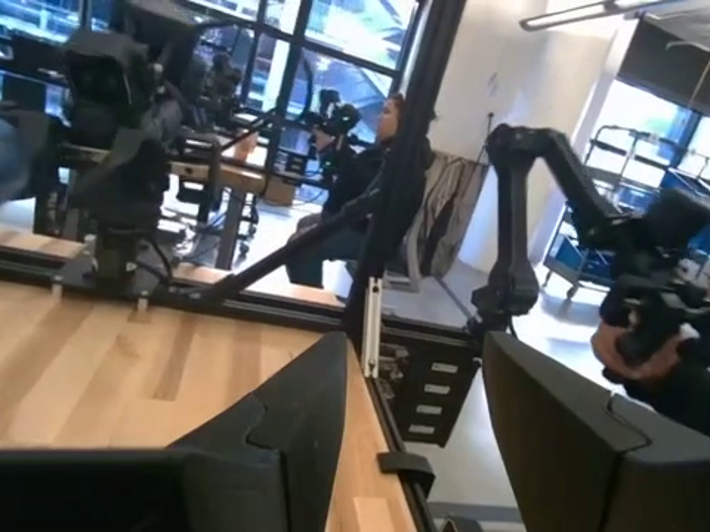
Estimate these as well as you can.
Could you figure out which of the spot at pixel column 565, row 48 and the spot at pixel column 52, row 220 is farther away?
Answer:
The spot at pixel column 565, row 48.
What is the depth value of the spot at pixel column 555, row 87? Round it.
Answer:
4.3 m.
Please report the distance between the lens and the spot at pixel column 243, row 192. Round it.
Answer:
2.1 m.
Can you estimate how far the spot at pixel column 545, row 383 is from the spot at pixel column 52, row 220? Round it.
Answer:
2.8 m.
